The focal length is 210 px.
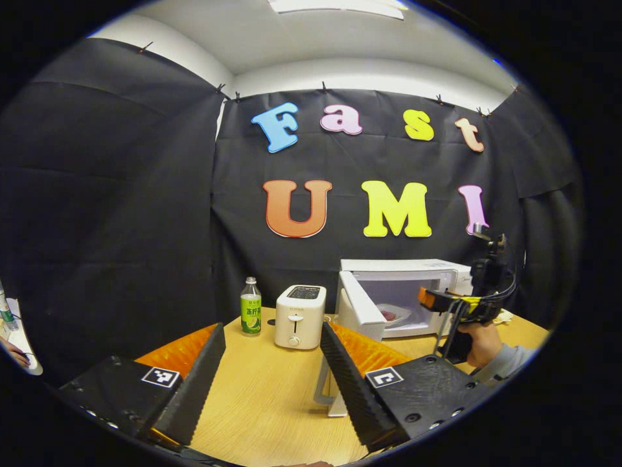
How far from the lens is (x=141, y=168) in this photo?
50.9cm

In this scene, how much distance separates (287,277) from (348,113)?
38.40 inches

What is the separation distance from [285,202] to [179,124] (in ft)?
2.04

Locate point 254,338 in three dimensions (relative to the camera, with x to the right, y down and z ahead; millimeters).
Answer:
(-147, 332, 493)

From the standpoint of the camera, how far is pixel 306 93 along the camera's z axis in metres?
0.92

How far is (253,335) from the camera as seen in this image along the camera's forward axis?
0.50 meters

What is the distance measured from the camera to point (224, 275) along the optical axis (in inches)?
33.58

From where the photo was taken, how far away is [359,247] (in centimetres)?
86.3

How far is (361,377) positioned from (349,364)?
0.047 feet

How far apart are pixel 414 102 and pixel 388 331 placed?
1.31 m

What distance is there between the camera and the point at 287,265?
853 mm

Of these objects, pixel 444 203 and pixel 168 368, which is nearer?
pixel 168 368

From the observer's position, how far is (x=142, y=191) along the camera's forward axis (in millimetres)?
524

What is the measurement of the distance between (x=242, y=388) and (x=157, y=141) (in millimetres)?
908

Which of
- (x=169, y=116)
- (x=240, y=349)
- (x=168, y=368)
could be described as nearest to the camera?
(x=168, y=368)

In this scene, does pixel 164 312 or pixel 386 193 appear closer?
pixel 164 312

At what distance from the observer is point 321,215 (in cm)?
87.9

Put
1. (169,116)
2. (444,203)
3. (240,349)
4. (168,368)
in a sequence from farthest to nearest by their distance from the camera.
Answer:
(444,203), (169,116), (240,349), (168,368)

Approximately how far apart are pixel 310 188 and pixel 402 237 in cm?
47.5

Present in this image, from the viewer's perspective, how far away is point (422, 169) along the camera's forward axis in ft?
2.87

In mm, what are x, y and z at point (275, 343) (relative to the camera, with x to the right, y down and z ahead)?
(-85, 334, 477)

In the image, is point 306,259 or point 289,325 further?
point 306,259

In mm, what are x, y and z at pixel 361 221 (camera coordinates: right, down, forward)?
(220, -58, 874)
